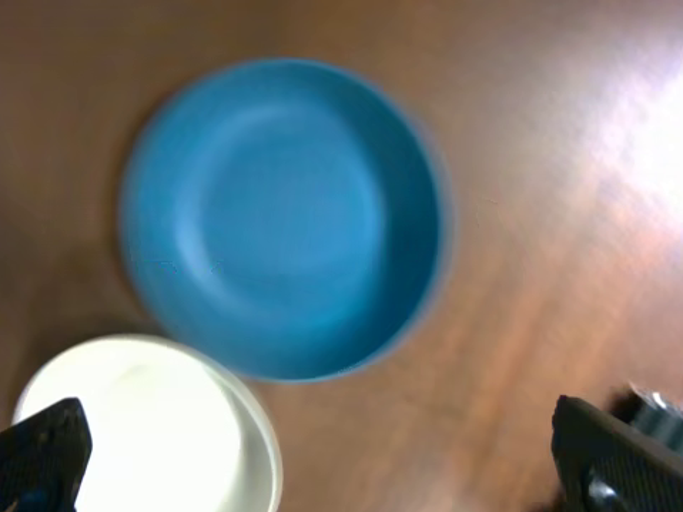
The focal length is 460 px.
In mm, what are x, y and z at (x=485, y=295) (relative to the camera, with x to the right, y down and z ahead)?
(102, 28, 337)

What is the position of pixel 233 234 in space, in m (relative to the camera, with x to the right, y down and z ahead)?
(-0.079, -0.016, 0.333)

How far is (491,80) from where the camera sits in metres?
0.305

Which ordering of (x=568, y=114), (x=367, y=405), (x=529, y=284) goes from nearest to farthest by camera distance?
(x=568, y=114), (x=529, y=284), (x=367, y=405)

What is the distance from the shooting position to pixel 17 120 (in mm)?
322

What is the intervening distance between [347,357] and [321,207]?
0.357 feet

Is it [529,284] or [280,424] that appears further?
[280,424]

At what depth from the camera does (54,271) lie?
34.7cm

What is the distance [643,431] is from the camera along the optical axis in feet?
1.105

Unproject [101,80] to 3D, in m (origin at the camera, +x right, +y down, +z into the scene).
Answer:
(-0.169, -0.124, 0.314)

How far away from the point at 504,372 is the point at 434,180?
0.154 meters

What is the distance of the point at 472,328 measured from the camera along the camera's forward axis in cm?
34.3

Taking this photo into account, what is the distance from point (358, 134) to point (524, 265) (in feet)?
0.481

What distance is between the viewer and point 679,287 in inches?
13.00

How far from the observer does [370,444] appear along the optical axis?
367mm

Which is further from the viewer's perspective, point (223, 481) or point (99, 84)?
point (223, 481)

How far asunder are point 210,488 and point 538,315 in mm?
297

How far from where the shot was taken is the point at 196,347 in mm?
325

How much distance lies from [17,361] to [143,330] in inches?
4.62

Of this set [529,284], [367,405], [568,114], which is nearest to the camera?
[568,114]

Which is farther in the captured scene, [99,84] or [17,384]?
[17,384]

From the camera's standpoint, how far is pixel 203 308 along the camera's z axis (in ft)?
1.093

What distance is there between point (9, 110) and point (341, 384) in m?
0.320
